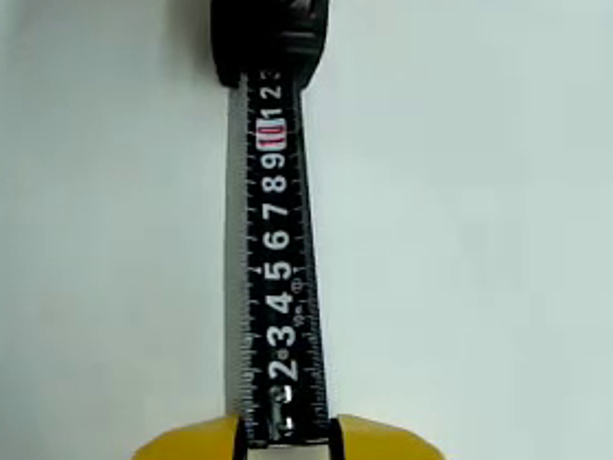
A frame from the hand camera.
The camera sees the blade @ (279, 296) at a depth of 13.6cm.
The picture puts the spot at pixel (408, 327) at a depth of 14.9cm.
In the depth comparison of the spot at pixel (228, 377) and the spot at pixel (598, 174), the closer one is the spot at pixel (228, 377).
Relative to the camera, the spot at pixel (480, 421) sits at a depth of 13.9cm.
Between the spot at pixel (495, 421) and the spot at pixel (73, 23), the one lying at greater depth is the spot at pixel (73, 23).
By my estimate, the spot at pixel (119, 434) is 12.2cm from the camera.
